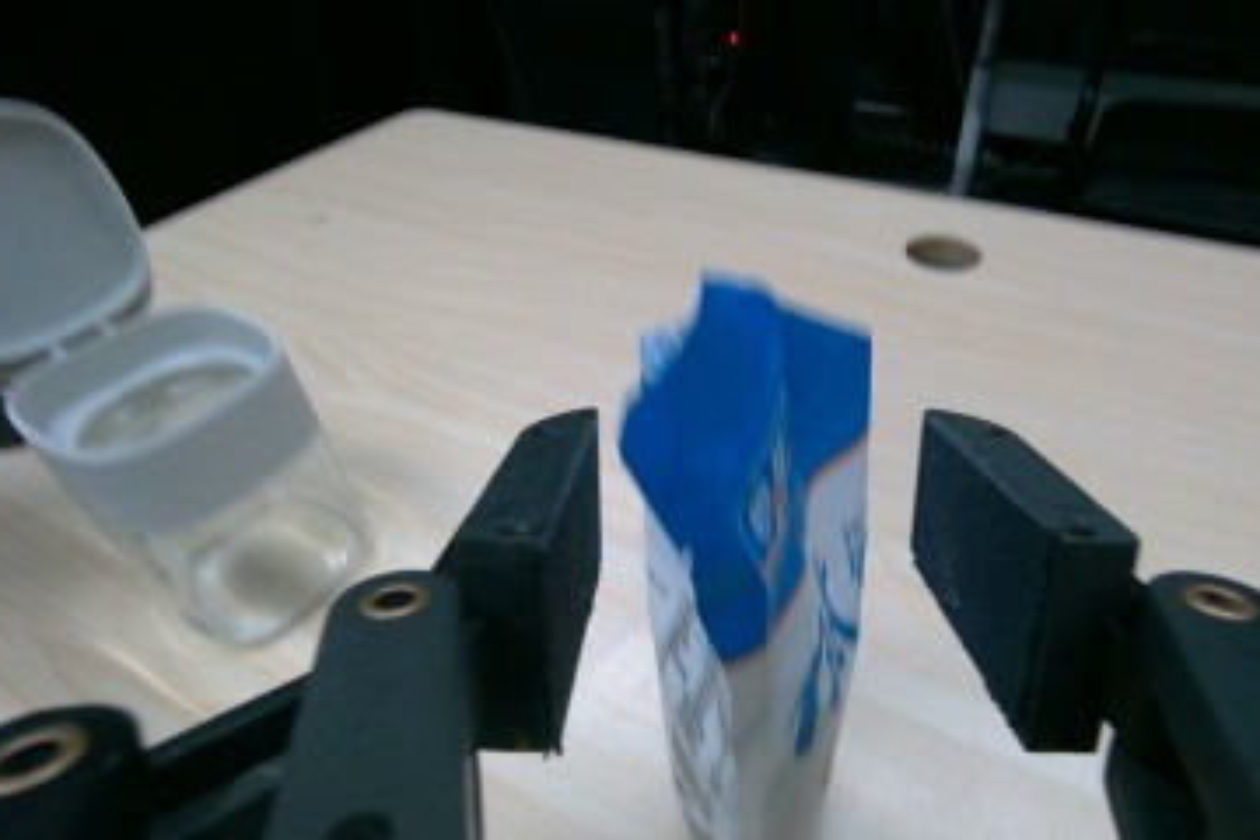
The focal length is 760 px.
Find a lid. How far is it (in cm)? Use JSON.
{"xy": [50, 246], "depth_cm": 26.7}
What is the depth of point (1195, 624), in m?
0.062
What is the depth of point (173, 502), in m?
0.243
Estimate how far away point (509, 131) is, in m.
0.701
